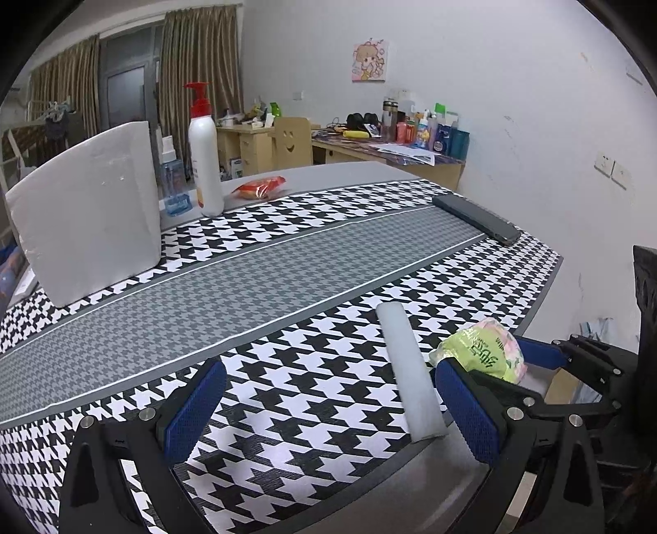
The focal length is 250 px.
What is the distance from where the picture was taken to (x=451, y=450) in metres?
0.113

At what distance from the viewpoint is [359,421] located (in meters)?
0.131

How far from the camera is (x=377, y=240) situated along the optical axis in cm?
28.8

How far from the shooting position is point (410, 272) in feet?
0.803

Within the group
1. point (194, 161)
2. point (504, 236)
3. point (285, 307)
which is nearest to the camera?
point (285, 307)

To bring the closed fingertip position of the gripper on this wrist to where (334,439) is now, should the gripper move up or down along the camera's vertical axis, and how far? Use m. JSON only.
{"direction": "down", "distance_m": 0.050}

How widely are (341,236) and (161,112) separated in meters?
3.696

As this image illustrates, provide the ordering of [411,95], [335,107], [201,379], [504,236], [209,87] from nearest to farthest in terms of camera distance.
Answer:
[201,379] < [504,236] < [411,95] < [335,107] < [209,87]

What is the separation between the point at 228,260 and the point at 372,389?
0.188 meters

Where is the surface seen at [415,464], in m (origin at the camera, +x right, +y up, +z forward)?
(0.047, -0.099, 0.109)

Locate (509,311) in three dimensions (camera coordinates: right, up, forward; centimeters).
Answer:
(17.9, -2.5, 20.6)

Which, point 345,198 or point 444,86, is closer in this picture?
point 345,198

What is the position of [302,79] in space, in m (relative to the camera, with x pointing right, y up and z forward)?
(-0.236, 1.785, 1.630)

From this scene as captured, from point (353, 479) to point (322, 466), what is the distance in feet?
0.058

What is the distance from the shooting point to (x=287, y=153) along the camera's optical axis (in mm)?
1128

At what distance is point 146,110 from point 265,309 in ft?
12.967

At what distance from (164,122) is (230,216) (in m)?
3.511

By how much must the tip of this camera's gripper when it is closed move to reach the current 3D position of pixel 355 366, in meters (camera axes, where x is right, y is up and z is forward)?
(0.017, -0.018, 0.030)

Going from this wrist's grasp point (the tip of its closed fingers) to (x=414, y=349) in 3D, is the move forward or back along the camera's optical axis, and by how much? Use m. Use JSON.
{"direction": "forward", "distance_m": 0.029}

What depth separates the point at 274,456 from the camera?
11.2cm

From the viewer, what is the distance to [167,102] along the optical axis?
2.136m

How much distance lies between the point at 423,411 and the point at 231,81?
4.026 metres

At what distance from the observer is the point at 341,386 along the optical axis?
149 mm

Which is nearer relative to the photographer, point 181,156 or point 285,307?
point 285,307

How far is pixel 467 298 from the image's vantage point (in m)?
0.217

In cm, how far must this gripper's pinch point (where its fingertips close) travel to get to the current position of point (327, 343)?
4.5

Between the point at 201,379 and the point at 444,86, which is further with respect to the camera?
the point at 444,86
